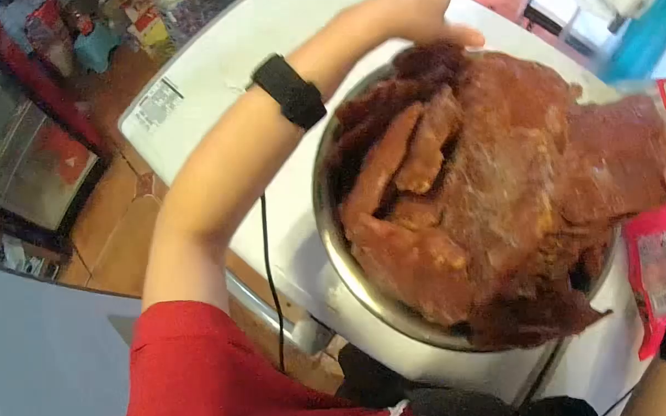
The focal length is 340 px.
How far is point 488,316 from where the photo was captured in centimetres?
28.4

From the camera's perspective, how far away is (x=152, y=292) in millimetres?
207

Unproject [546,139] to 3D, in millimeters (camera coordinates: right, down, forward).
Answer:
(163, -54, 222)

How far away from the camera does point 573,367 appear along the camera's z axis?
1.197 feet

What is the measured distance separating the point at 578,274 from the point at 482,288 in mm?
123

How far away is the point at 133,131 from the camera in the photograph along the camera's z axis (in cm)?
58.0

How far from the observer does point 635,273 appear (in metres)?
0.367

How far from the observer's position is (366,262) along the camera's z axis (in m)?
0.317

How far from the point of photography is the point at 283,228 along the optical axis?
1.534 ft

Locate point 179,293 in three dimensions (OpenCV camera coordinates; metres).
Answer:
(-0.105, 0.055, 0.206)

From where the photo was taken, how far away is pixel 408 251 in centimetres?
26.3

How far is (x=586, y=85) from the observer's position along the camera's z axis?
52.1 centimetres

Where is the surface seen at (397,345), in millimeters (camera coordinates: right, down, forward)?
(78, 183, 419)
